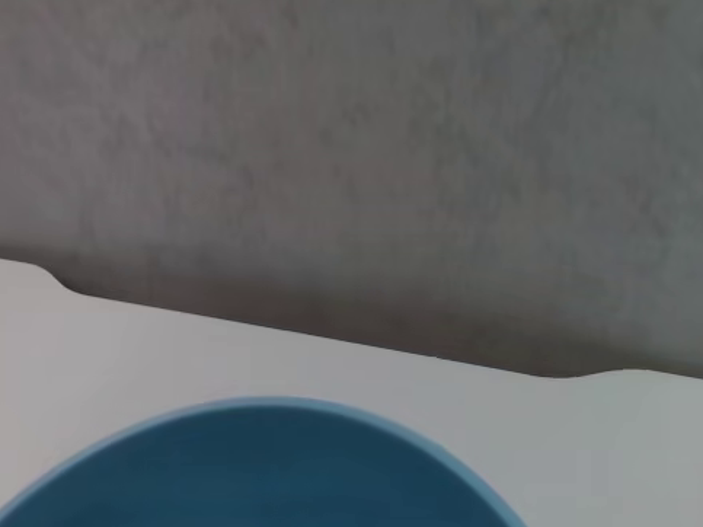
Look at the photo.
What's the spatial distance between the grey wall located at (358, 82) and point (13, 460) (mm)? 268 millimetres.
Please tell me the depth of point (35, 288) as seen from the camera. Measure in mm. 593 millimetres.
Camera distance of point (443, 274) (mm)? 534 millimetres.
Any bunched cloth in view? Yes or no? No.
